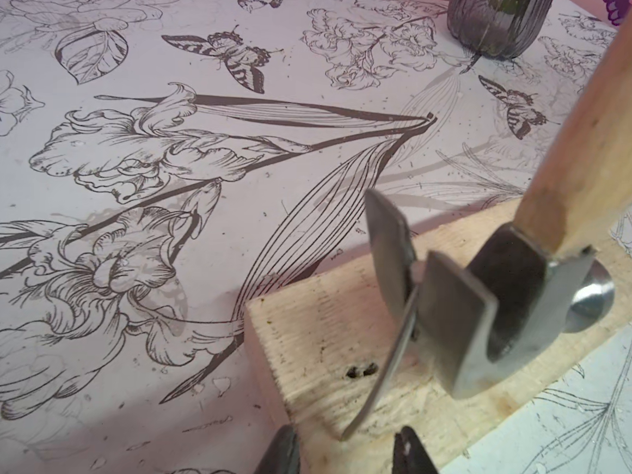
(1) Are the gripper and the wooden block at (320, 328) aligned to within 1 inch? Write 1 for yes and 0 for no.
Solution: 1
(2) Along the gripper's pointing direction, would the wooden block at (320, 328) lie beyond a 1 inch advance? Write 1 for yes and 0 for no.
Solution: 1
